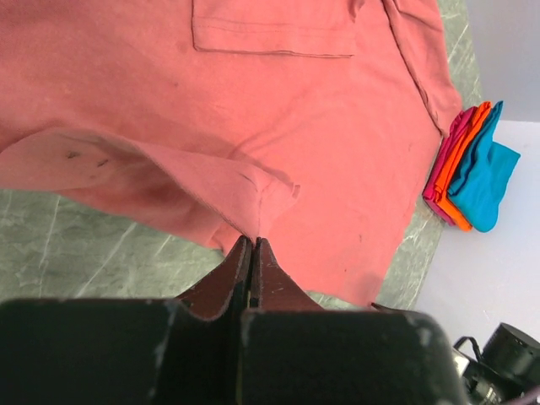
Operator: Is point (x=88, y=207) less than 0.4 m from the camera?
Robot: Yes.
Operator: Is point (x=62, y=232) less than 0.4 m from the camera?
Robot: Yes.
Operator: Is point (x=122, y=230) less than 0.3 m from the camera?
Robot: Yes.
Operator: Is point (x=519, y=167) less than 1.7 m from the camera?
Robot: Yes.
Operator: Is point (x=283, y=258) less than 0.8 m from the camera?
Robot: Yes.
